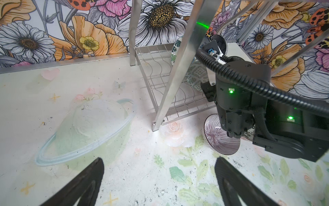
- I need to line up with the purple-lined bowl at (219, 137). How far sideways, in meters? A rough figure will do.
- right by 0.20 m
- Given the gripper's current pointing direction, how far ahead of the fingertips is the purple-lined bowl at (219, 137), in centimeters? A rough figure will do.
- about 22 cm
